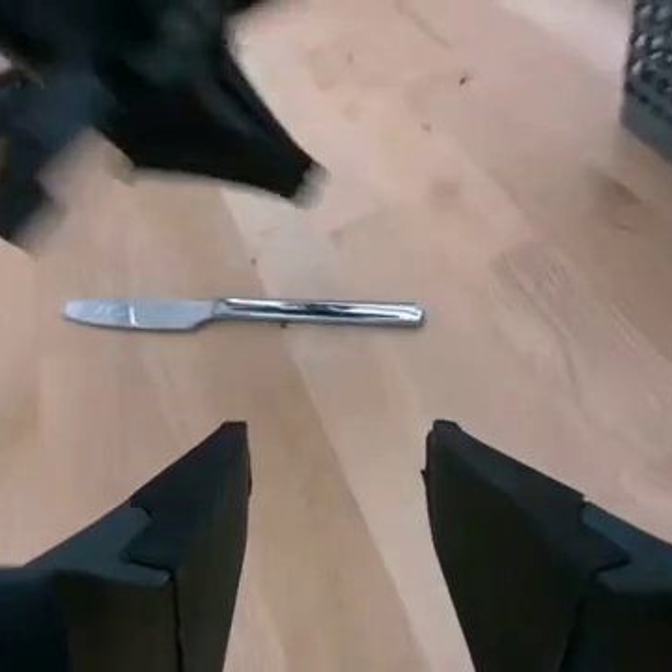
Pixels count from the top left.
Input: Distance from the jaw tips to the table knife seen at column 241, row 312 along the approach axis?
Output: 8.4 inches
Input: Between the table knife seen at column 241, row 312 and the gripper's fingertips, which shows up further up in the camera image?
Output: the table knife seen at column 241, row 312
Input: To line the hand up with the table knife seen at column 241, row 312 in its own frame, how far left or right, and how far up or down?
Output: left by 1.3 inches / down by 1.8 inches
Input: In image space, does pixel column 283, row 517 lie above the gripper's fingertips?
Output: no
